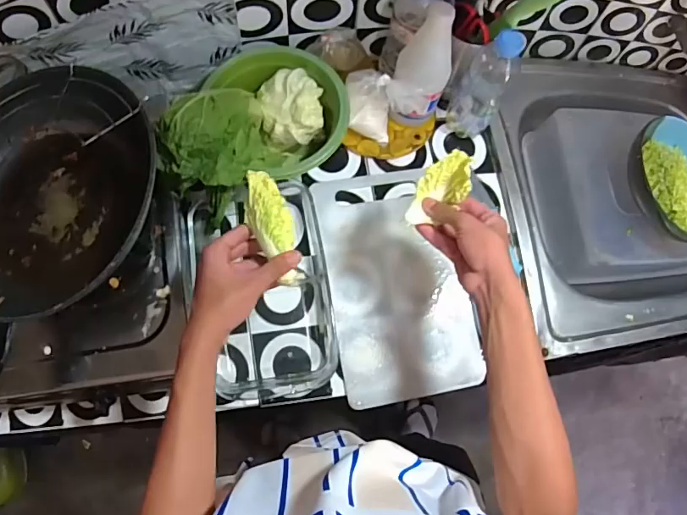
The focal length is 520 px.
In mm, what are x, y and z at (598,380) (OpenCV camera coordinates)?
(887, 394, 1610)

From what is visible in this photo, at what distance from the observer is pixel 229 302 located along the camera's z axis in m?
0.510

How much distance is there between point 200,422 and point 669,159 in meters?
0.788

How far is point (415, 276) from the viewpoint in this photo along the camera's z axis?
74.4 centimetres

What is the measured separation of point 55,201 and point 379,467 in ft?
1.627

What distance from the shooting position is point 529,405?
47.1cm

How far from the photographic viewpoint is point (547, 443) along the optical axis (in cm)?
45.1

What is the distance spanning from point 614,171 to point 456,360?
41.4cm

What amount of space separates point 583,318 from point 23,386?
2.871 ft

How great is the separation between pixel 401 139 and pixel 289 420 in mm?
925

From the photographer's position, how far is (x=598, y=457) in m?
1.532

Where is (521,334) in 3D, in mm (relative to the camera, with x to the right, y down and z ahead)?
(178, 72, 494)

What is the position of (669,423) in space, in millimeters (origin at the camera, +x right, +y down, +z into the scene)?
(1215, 556, 1572)

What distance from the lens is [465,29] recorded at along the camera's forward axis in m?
0.671

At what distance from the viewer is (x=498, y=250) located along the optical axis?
525 millimetres

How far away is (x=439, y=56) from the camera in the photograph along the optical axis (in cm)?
63.0

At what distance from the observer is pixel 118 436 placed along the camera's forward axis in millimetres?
1449
